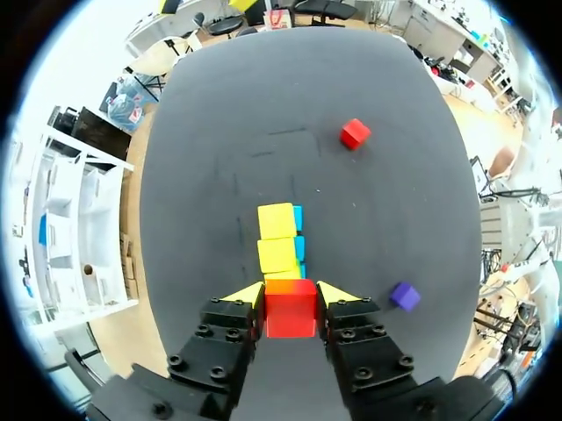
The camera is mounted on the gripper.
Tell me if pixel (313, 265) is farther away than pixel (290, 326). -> Yes
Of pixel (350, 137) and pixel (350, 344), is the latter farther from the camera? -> No
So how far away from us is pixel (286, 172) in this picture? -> 26.1 centimetres
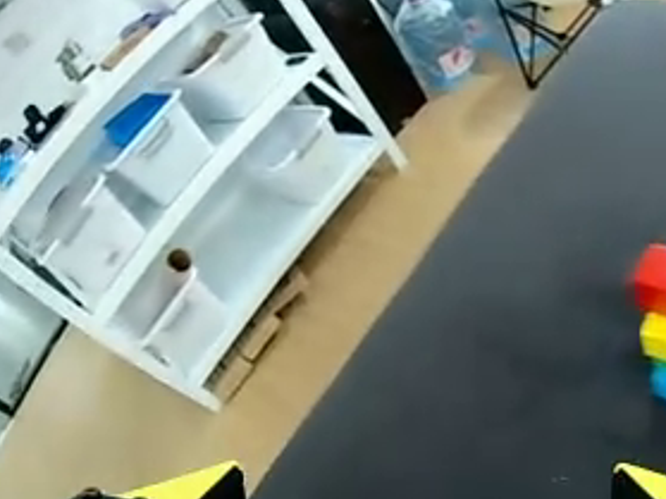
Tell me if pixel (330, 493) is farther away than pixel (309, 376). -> No
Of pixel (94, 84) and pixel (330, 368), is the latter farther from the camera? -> Yes
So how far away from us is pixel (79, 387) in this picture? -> 224.8 centimetres
